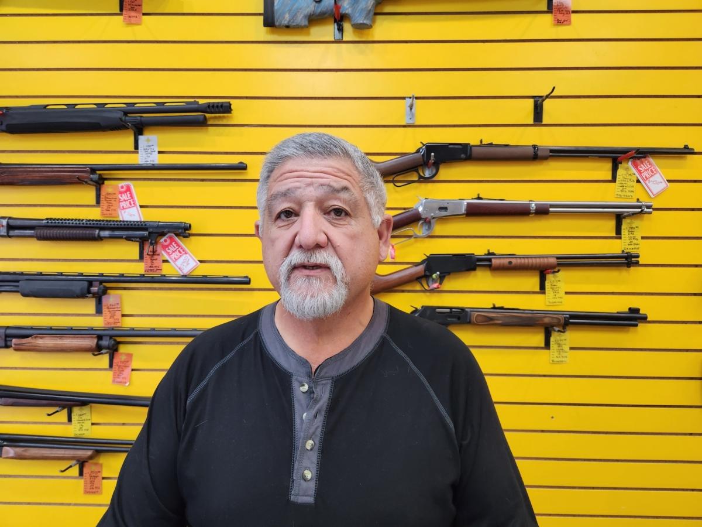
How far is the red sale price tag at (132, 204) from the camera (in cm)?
237.3
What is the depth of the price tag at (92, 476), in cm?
239.6
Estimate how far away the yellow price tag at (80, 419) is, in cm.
239.3
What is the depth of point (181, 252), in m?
2.365
